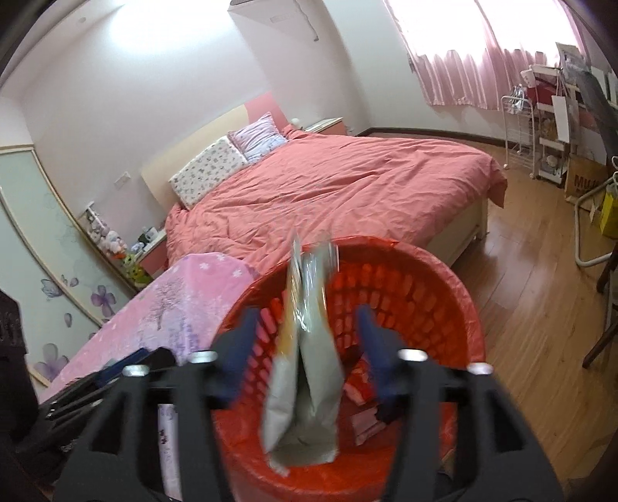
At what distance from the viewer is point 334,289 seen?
321mm

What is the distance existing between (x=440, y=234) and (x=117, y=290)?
2.563m

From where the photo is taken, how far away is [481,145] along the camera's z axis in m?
1.597

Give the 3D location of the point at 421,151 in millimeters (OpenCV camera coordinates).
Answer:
(479, -423, 872)

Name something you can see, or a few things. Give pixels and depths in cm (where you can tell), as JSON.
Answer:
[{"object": "wooden floor", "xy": [541, 309]}, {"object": "basket", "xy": [437, 285], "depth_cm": 19.1}]

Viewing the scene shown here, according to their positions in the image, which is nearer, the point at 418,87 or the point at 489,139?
the point at 489,139

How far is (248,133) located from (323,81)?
1168mm

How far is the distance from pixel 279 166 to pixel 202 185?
75.1cm

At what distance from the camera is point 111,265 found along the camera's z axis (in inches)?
70.76

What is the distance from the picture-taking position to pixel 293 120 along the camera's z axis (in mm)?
2209

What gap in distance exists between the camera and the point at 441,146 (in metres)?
0.850

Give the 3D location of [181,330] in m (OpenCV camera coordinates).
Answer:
(-0.167, 0.104, 0.266)

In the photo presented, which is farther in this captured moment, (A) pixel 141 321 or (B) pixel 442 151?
(B) pixel 442 151

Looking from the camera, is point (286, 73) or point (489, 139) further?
point (286, 73)

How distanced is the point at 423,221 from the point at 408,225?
50 millimetres

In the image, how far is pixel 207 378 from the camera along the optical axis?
0.065 meters

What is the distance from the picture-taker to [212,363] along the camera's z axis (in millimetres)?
69

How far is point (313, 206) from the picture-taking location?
3.018 feet
